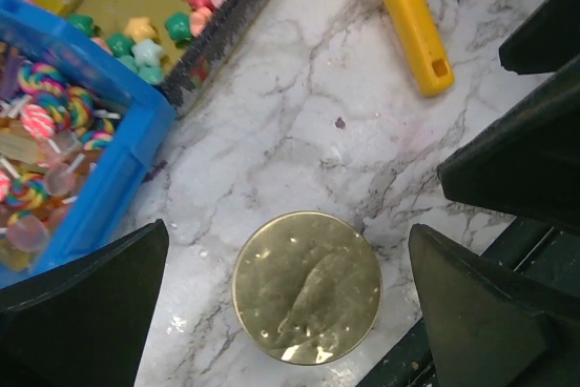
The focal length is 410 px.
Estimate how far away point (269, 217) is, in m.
0.298
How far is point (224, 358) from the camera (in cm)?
27.6
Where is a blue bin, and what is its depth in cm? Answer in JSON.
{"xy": [42, 35], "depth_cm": 21.3}
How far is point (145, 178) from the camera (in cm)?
30.3
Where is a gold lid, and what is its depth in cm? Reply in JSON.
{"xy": [306, 279], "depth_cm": 22.5}
